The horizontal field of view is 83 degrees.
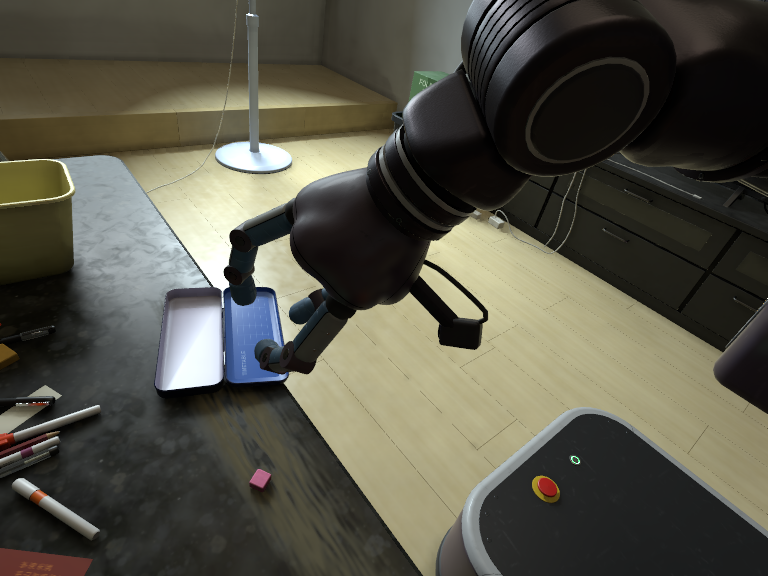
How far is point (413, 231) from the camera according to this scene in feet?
0.73

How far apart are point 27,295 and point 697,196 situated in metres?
1.89

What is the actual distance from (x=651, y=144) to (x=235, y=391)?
1.795 feet

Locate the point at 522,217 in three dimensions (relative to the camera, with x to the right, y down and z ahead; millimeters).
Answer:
(658, -335, 2057)

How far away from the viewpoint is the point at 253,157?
85.19 inches

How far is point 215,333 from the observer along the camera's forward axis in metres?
0.66

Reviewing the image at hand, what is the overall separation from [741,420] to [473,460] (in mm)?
906

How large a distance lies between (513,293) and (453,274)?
23.8 cm

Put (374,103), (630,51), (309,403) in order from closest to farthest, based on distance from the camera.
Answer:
(630,51) → (309,403) → (374,103)

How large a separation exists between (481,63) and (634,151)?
0.259 feet

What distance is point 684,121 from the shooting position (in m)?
0.18

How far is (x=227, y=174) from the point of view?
2050mm

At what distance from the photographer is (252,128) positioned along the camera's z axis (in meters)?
2.13

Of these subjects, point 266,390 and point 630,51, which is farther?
point 266,390

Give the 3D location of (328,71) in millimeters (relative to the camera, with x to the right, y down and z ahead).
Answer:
(-429, -1674, 3347)

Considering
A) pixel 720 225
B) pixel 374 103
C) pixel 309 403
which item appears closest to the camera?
pixel 309 403

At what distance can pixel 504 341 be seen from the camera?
1.42 metres

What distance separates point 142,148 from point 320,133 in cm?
101.5

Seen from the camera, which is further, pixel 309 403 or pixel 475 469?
pixel 309 403

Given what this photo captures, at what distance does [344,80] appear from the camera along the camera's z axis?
320.1 centimetres

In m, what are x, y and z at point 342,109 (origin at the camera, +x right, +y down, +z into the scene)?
(-0.258, -1.110, 2.693)

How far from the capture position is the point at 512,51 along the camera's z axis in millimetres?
160

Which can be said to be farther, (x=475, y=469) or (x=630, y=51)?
(x=475, y=469)
